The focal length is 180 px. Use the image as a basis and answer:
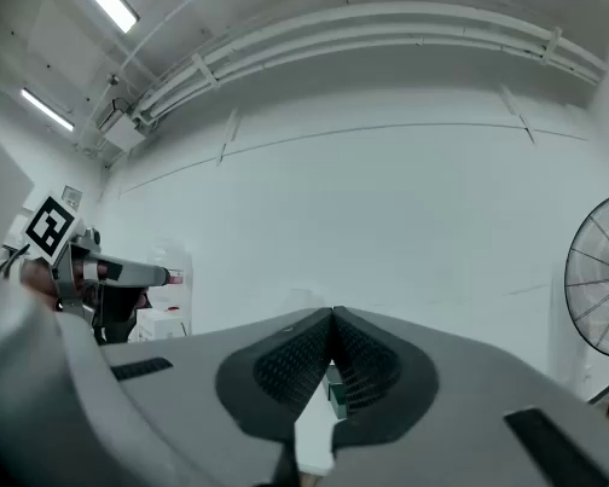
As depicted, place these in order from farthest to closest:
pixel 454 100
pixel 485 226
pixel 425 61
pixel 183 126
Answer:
pixel 183 126
pixel 425 61
pixel 454 100
pixel 485 226

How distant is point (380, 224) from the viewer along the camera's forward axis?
0.933 metres

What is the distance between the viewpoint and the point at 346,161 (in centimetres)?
108.6

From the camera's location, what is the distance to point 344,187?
105.0 cm

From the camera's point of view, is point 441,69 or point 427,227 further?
point 441,69

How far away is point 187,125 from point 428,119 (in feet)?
9.441

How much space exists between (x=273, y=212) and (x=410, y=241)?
0.854 m

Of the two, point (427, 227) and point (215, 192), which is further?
point (215, 192)

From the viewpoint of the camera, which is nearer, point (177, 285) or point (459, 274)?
point (459, 274)

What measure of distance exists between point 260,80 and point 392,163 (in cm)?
202.3

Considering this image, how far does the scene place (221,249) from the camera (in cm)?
129.9

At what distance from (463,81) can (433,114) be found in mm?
680

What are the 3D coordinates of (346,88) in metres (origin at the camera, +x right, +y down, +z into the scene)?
(0.326, -1.366, 1.244)

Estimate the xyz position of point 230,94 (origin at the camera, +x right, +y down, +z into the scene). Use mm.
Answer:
(-1048, -1862, 1875)

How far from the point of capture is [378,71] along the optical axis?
116.9cm

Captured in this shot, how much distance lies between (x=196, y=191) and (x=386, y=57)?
2.355m

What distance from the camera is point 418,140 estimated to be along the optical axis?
3.036 feet

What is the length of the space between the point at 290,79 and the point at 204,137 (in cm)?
115.6

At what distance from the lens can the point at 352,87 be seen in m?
1.226

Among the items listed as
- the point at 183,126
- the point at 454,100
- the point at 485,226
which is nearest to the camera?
the point at 485,226

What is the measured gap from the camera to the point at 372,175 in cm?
100.0

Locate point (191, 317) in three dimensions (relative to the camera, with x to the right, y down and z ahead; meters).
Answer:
(-0.866, 0.572, 1.305)

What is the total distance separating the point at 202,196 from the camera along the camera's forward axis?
59.92 inches
